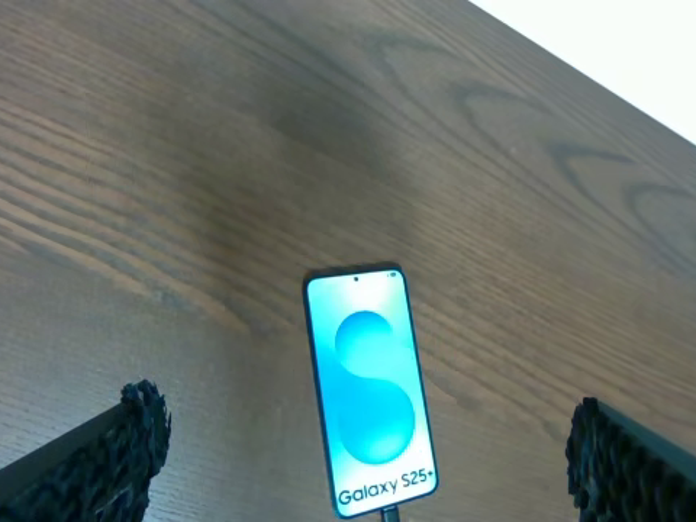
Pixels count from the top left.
Operator: What's the camera depth reading for the spot at pixel (x=377, y=399)? A rough figure will do. Say it as you would aloud.
Robot: thirty-two centimetres
Operator: Which is nearest the camera out of the spot at pixel (x=451, y=332) and the spot at pixel (x=186, y=466)?
Robot: the spot at pixel (x=186, y=466)
Operator: The spot at pixel (x=379, y=347) or the spot at pixel (x=596, y=315), farther from camera?
Robot: the spot at pixel (x=596, y=315)
Operator: What's the depth to the spot at pixel (x=487, y=453)? A rough figure will do. Say it as you would aloud.
Robot: thirty-five centimetres
Operator: I want to know how far the spot at pixel (x=669, y=393) is from the camera. A rough figure will do. Say it as you would aloud.
Robot: forty-two centimetres
Operator: How far is the spot at pixel (x=379, y=347) away from the spot at pixel (x=186, y=466)? A rough figure will do. Say it as you would aloud.
Robot: fourteen centimetres
